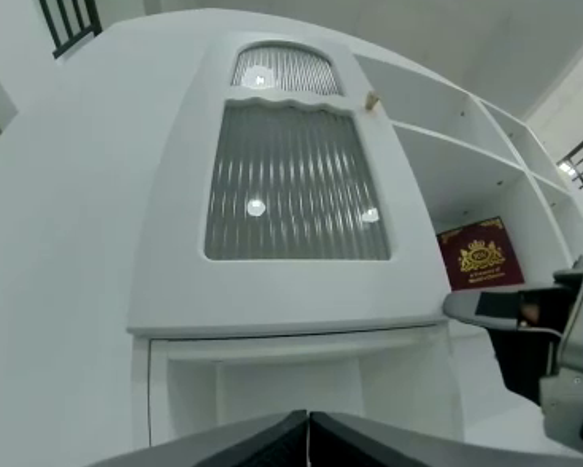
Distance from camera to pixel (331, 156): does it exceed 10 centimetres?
Yep

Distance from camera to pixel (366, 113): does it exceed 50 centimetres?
Nope

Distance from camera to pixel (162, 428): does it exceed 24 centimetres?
Nope

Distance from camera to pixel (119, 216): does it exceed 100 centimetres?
Nope

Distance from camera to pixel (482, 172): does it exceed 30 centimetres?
Yep

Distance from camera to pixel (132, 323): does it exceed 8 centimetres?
Yep

